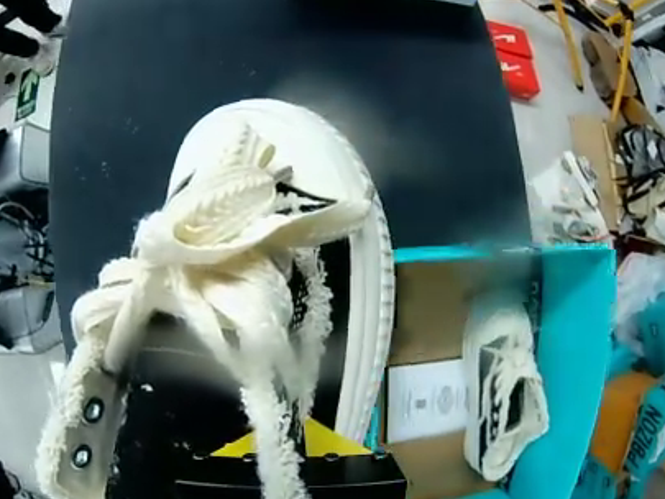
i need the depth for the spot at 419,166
Roughly 42.6 cm.
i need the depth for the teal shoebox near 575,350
Roughly 33.6 cm.
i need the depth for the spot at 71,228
Roughly 38.2 cm.
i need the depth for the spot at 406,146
Roughly 42.5 cm.
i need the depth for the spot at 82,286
Roughly 38.4 cm.
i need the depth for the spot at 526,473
Roughly 37.6 cm.
